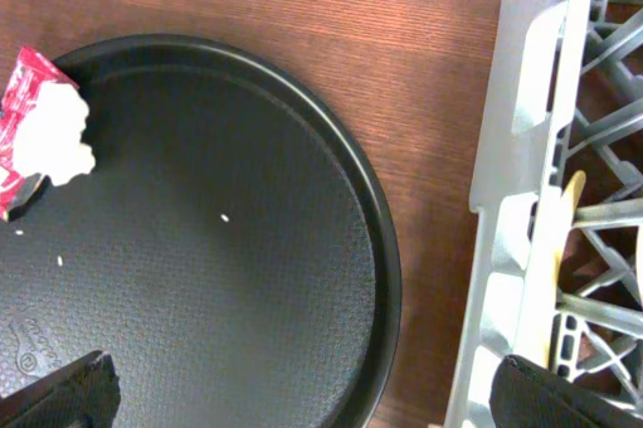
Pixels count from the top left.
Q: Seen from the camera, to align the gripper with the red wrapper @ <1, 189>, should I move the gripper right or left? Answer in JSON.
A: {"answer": "left"}
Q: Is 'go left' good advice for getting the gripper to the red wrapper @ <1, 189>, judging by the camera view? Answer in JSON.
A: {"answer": "yes"}
